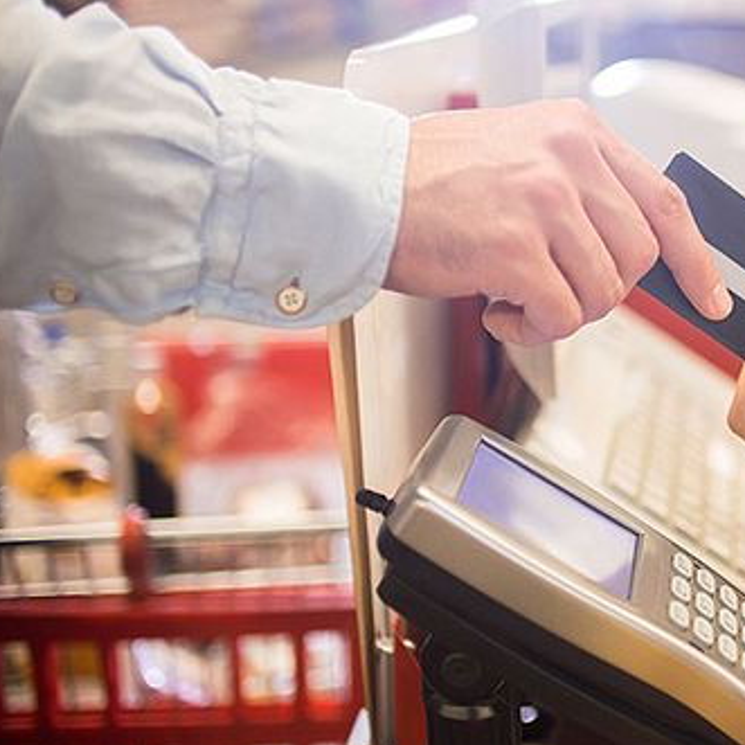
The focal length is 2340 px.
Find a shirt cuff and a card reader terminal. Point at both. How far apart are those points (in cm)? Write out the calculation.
Shirt cuff: at (300, 203), depth ~ 102.3 cm
Card reader terminal: at (586, 606), depth ~ 94.5 cm
Gap across the image ~ 21.4 cm
Depth gap = 102.3 - 94.5 = 7.8 cm
Total distance = sqrt(gap across the image**2 + depth gap**2) = sqrt(21.4**2 + 7.8**2) = 22.8 cm
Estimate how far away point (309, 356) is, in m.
1.83
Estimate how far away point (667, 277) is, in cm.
108.3
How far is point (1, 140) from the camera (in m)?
1.02
